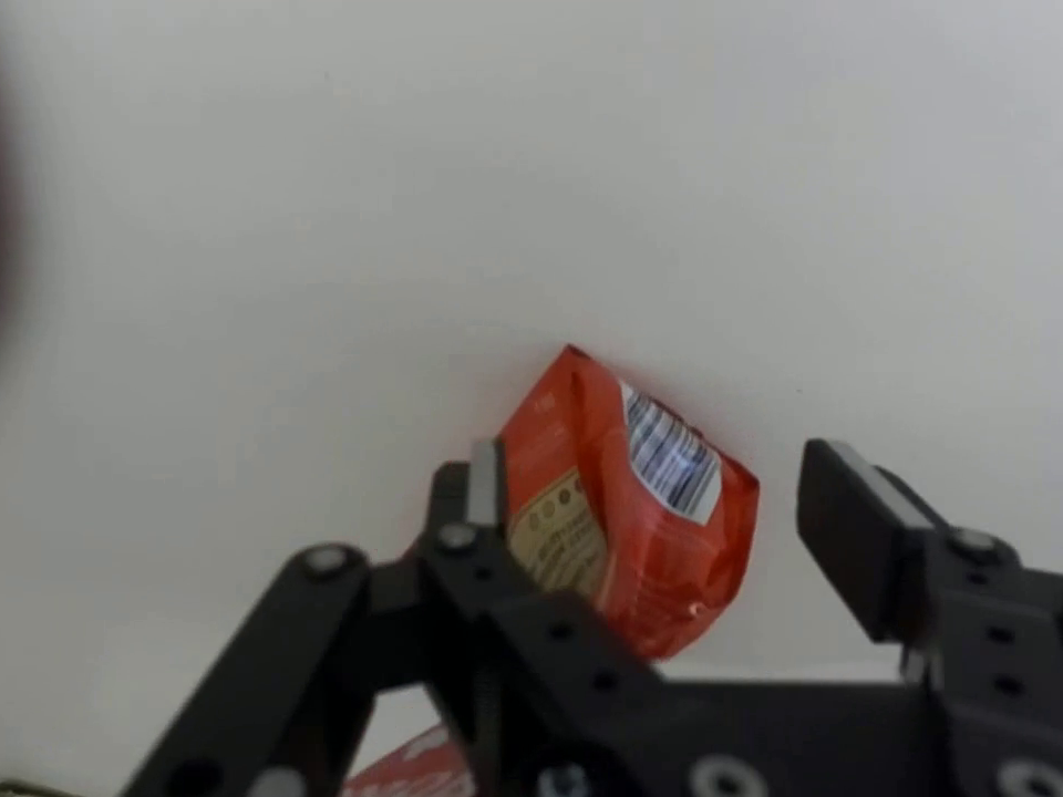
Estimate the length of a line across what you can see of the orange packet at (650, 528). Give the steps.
Physical size: about 7.6 cm
Edge pixels: (505, 425), (738, 590)
Apparent size = sqrt((738 - 505)^2 + (590 - 425)^2) = 286 px
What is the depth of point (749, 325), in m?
0.223
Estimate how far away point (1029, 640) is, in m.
0.095
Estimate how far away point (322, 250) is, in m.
0.231
